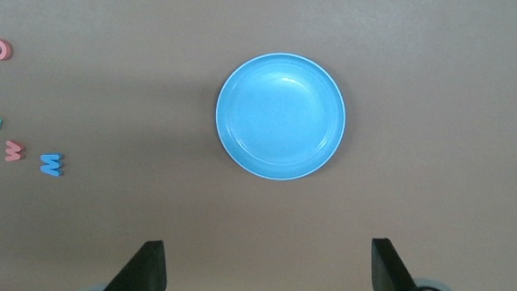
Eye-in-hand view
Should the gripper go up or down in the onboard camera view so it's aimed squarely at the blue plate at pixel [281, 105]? up
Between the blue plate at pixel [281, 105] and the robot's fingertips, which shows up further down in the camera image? the robot's fingertips
